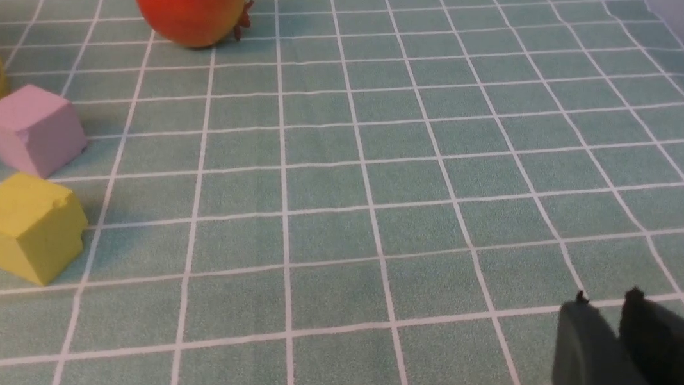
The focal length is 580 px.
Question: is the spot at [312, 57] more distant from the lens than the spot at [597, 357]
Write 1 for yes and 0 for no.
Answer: 1

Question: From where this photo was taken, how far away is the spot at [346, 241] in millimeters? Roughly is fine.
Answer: Approx. 308 millimeters

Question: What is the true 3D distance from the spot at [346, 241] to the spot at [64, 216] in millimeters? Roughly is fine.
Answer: Approx. 137 millimeters

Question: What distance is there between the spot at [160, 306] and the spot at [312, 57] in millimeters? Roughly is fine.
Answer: Approx. 239 millimeters

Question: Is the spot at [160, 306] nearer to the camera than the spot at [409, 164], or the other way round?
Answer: The spot at [160, 306]

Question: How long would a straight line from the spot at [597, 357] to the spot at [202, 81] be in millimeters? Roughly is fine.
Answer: Approx. 374 millimeters

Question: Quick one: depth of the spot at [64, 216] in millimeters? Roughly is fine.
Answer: Approx. 283 millimeters

